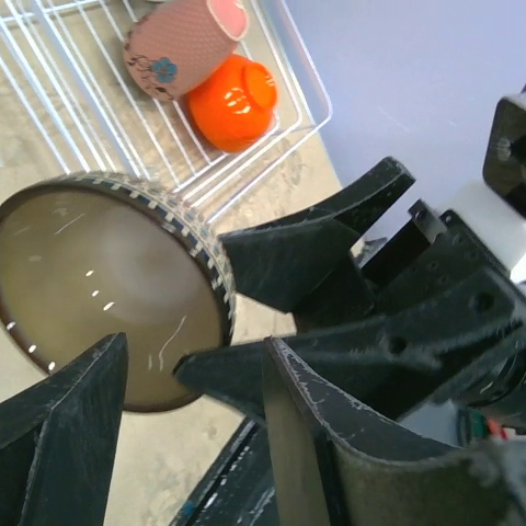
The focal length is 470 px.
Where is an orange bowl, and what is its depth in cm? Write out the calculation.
Position in the image: (232, 101)
Endpoints: (202, 135), (269, 75)
Span in the image = √((269 − 202)² + (135 − 75)²) = 90 px
Real span ≈ 9.8 cm
Depth = focal length × real span / span in the image = 470 × 9.8 / 90 = 51.2 cm
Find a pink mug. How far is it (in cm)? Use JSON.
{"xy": [181, 41], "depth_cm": 41.4}
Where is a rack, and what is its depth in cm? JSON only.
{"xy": [113, 130], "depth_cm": 46.1}
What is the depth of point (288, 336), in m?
0.18
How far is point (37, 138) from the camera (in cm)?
40.6
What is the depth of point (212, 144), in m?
0.56
